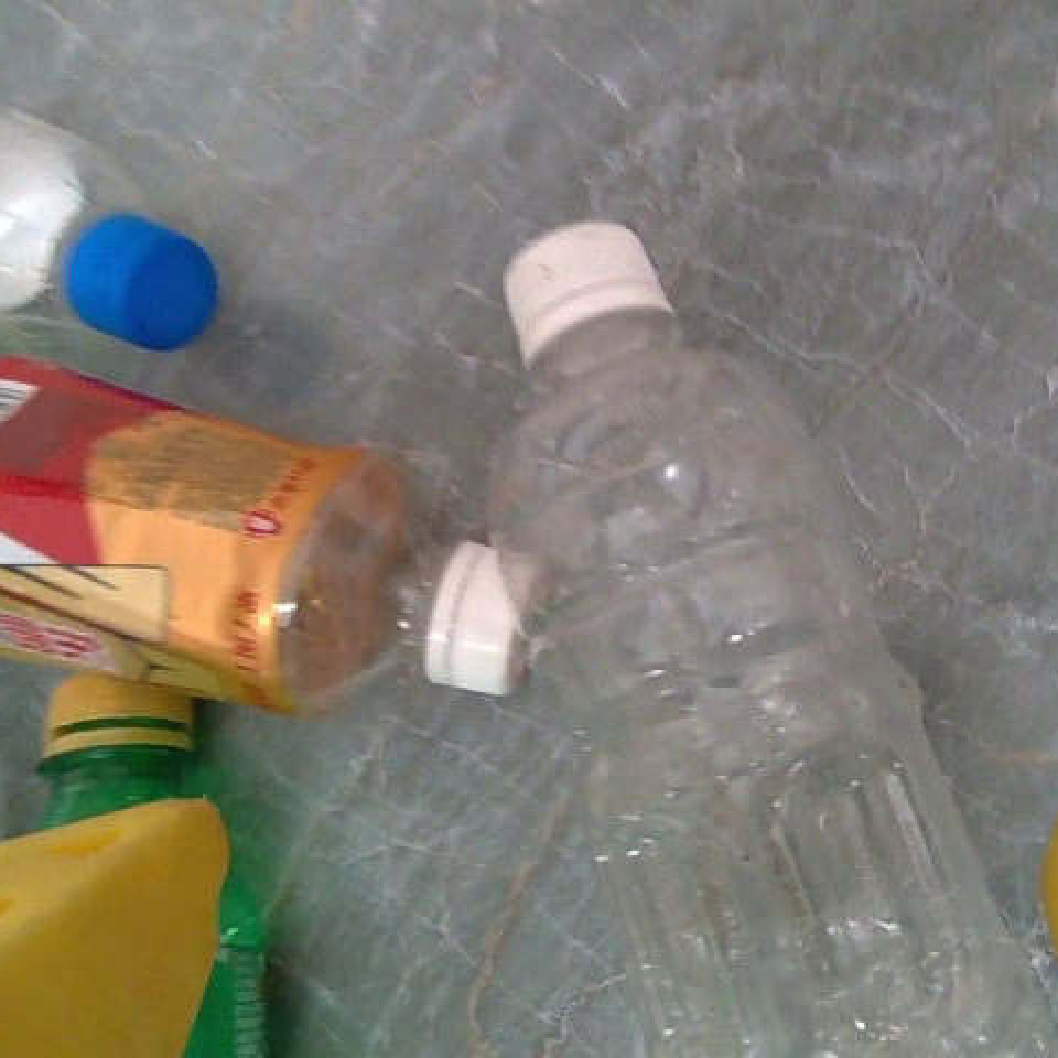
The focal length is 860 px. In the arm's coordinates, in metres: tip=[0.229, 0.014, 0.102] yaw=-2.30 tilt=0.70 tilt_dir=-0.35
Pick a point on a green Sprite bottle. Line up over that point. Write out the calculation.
Green Sprite bottle: at (120, 739)
Where the gripper would land: (715, 800)
Error right in the picture ≈ -0.141 m
Error up in the picture ≈ 0.006 m
Picture right, in the arm's axes = (cos(yaw), sin(yaw)) = (cos(-2.30), sin(-2.30)) = (-0.666, -0.746)
Picture up, in the arm's axes = (-sin(yaw), cos(yaw)) = (0.746, -0.666)
Move = error right * picture right + error up * picture up = -0.141 * (-0.666, -0.746) + 0.006 * (0.746, -0.666) = (0.098, 0.101) m
Target = tip + move = (0.229, 0.014) + (0.098, 0.101) = (0.327, 0.115) m
Length of the move = sqrt(0.098^2 + 0.101^2) = 0.141 m
Lined up before moving (within 0.02 m)? 0.141 >= 0.02, so no
